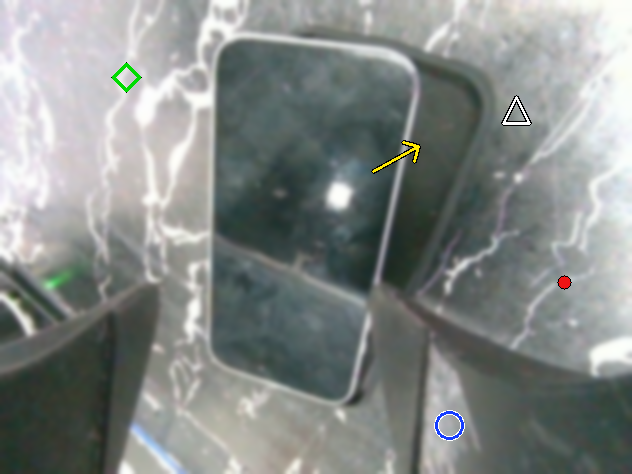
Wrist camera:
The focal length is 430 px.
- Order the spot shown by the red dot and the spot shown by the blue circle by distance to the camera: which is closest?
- The spot shown by the blue circle.
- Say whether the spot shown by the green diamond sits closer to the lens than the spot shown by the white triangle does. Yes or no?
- No.
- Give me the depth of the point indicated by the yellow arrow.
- 150 mm.
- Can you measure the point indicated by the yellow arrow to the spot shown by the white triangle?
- 31 mm.
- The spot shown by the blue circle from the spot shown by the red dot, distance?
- 87 mm.
